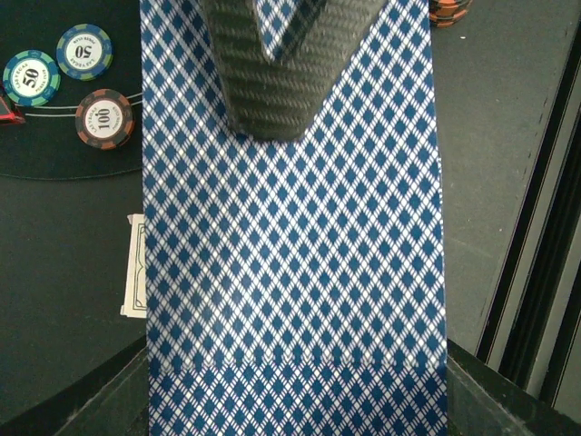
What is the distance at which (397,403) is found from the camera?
0.228 ft

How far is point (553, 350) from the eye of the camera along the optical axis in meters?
0.223

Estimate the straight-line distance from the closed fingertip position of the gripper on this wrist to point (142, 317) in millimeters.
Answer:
156

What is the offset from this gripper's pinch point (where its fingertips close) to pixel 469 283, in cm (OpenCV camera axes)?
(11.5, 0.8, 13.3)

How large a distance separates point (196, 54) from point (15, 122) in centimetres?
24.8

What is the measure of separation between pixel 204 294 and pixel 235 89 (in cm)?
4.1

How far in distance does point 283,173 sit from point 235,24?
2.8 cm

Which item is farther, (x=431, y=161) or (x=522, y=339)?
(x=522, y=339)

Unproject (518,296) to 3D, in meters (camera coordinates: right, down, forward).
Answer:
(0.147, 0.049, 0.228)

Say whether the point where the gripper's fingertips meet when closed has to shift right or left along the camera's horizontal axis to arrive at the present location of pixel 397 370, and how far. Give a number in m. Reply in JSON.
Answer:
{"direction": "right", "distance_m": 0.020}

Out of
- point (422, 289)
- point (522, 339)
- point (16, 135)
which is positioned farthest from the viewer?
point (16, 135)

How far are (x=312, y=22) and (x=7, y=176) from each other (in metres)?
0.273

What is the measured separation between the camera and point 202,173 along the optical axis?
0.073 metres

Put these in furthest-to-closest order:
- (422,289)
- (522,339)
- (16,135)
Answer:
(16,135) > (522,339) > (422,289)

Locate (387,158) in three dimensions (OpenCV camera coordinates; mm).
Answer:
(19, -13, 72)

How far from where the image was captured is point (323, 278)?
71 mm

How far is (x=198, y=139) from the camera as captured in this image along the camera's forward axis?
0.238 ft

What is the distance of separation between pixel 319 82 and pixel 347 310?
4.5 cm

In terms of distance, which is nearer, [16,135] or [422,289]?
[422,289]

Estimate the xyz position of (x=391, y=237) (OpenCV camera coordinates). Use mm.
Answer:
(20, 3, 71)

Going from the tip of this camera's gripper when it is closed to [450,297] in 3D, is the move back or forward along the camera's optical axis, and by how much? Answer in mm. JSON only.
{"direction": "forward", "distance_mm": 133}

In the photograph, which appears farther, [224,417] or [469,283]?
[469,283]

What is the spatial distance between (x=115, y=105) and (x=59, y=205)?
0.263 feet

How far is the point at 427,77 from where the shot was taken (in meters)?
0.073

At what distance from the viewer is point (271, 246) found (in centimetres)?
7.2

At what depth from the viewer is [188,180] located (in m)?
0.073

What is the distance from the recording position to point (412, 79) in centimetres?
7.3
